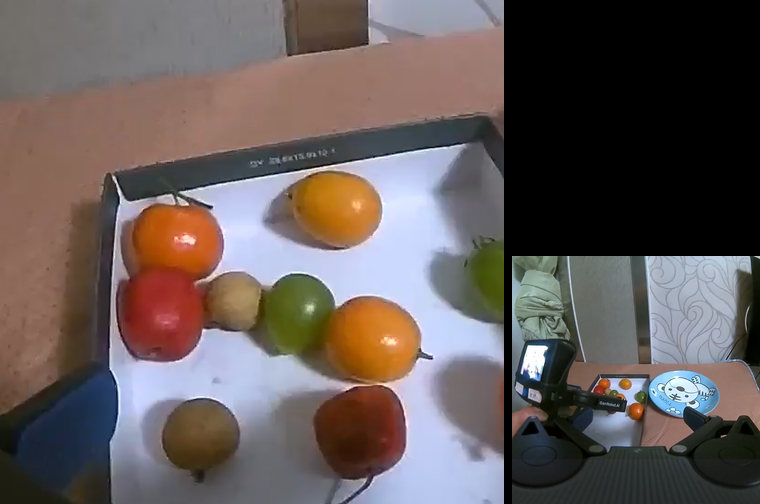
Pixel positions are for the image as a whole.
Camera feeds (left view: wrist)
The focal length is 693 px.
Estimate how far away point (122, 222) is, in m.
0.276
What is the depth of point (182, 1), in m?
0.435
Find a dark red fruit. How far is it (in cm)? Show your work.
Location: (359, 430)
Opposite edges: (322, 456), (407, 427)
Span in the image = √((407 - 322)² + (456 - 427)²) = 90 px
Physical span ≈ 2.8 cm
Distance = focal length · physical span / span in the image = 693 · 2.8 / 90 = 21.6 cm
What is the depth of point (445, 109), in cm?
37.1
